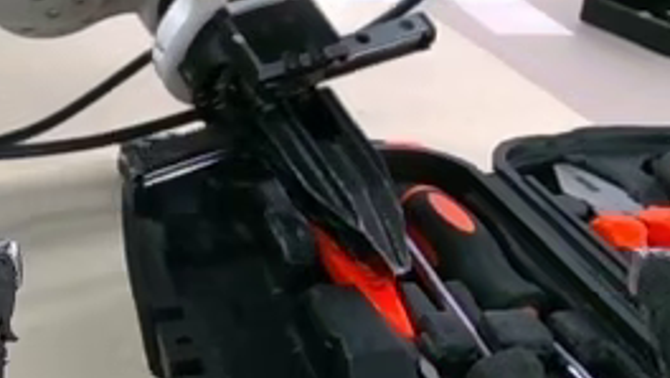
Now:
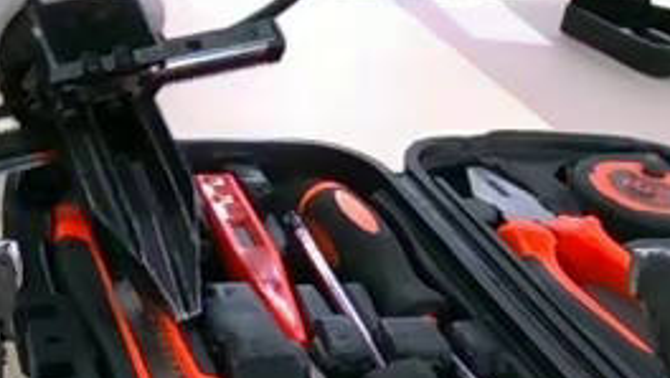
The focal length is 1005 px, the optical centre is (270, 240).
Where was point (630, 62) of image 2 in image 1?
[653, 45]
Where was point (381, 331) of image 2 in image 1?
[484, 323]
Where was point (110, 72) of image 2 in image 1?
moved
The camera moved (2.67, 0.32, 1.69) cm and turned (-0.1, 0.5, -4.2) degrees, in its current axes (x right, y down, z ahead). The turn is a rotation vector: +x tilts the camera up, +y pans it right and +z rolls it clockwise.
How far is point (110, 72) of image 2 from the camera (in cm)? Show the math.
In image 1: it moved, so can't triangulate
Estimated depth ≈ 29.6 cm
